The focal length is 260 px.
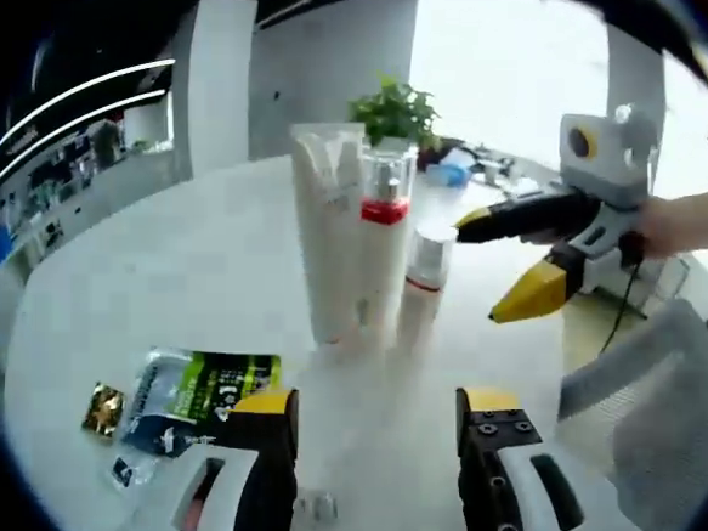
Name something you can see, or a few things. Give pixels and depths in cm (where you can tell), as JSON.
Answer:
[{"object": "grey mesh chair", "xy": [651, 407]}, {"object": "clear cap", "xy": [424, 280]}, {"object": "tall white tube", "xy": [326, 231], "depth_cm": 14.5}, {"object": "green-and-black pack", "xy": [204, 389], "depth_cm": 17.7}, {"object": "potted plant", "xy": [396, 109], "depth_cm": 77.2}]

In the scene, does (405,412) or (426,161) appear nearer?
(405,412)

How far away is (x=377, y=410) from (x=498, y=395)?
0.404ft

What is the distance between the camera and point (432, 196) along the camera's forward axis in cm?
65.5

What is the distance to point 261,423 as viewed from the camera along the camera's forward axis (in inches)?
3.01

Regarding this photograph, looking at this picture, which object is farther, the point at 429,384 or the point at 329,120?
the point at 329,120

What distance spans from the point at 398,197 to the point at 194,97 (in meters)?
2.65

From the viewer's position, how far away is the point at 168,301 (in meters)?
0.27

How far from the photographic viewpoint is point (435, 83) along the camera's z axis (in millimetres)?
1729

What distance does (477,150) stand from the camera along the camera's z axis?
1.20 metres

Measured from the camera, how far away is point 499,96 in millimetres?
1496

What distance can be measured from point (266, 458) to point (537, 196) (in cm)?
24.4

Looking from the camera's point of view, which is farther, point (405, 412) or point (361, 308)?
point (361, 308)

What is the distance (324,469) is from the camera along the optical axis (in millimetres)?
136

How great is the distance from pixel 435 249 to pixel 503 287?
0.733 ft

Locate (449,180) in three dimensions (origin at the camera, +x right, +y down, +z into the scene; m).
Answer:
(0.314, -0.286, 0.782)

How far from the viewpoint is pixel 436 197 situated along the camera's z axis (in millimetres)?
649

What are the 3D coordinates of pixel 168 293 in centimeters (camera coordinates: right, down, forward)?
(-25.3, 3.3, 28.2)
